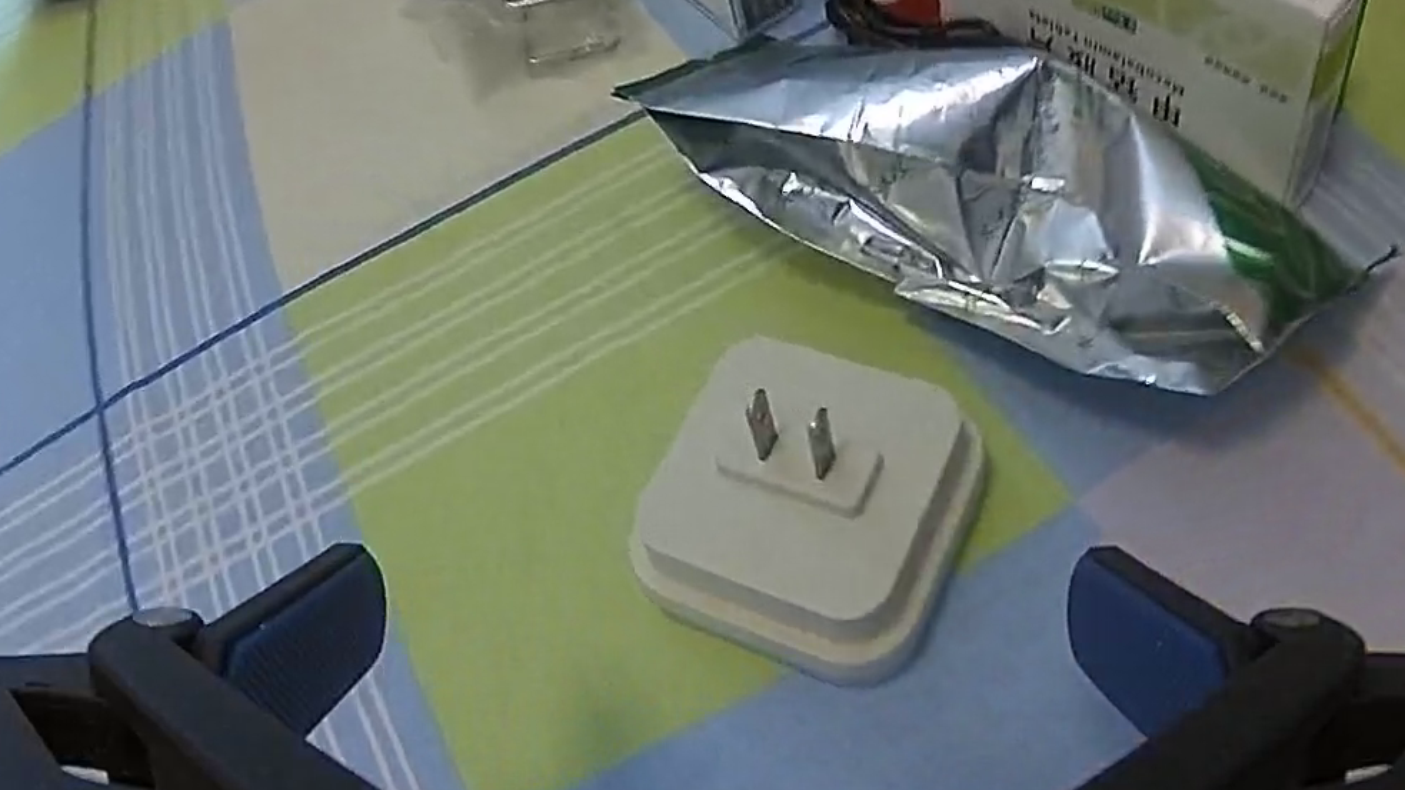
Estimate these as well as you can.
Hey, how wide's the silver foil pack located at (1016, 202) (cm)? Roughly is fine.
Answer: 6
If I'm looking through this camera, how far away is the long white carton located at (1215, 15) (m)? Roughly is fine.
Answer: 0.23
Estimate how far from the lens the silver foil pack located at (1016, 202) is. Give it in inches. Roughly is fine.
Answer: 9
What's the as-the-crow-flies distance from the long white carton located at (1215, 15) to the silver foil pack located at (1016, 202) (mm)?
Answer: 67
